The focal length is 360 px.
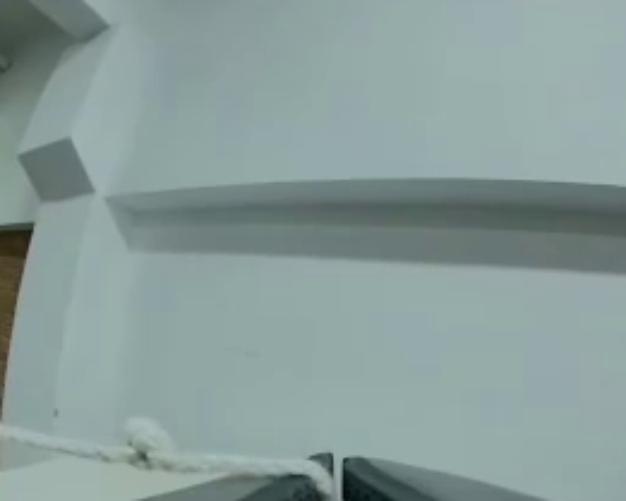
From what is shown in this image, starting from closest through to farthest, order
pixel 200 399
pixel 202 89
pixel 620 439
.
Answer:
1. pixel 620 439
2. pixel 200 399
3. pixel 202 89

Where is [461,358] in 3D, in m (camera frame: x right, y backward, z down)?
(0.365, -0.820, 0.264)

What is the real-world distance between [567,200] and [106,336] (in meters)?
1.493

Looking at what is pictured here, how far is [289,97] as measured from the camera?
1.038 m

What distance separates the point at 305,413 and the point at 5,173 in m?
2.076

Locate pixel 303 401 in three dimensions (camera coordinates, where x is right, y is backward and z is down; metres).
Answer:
(-0.029, -0.929, 0.409)

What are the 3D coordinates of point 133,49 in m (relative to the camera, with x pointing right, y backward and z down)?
(-0.713, -1.269, -0.800)

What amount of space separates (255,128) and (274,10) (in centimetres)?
52.4

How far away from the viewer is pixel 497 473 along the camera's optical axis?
2.332 feet

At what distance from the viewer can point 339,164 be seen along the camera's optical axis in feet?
3.001

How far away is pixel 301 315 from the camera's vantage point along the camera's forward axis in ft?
3.276

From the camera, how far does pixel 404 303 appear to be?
908 millimetres

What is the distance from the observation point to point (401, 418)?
0.830 metres

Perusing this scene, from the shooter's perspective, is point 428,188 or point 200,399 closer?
point 428,188

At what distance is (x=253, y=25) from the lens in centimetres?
120.1

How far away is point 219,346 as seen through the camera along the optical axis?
1064 millimetres

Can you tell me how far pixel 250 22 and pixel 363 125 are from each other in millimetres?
686

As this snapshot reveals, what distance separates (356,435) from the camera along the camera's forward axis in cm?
85.6

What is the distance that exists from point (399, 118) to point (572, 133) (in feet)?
1.405

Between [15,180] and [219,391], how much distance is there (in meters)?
1.637

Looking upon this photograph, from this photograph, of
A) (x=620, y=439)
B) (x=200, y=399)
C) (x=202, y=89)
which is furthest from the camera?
(x=202, y=89)
